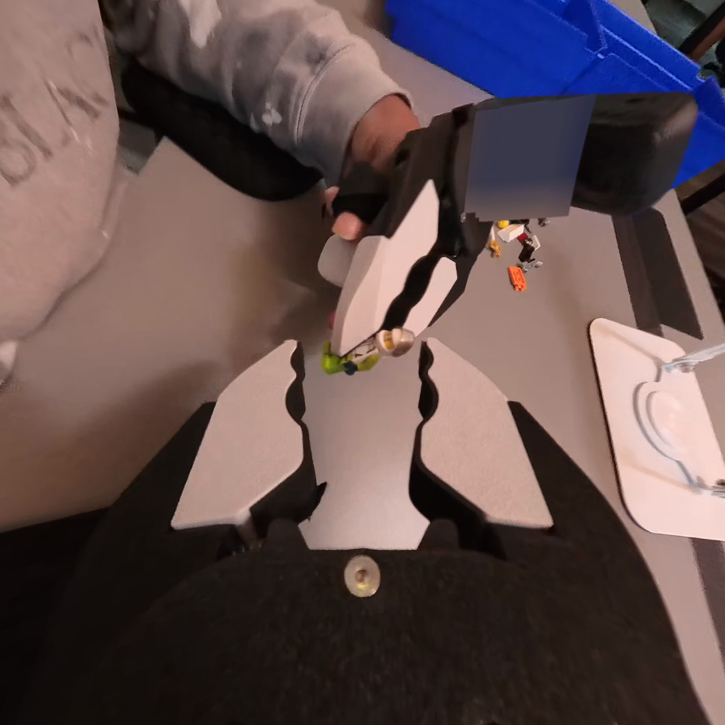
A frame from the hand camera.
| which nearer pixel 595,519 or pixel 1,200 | pixel 595,519 |
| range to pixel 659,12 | 3510 mm |
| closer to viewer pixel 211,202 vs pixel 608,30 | pixel 211,202 |
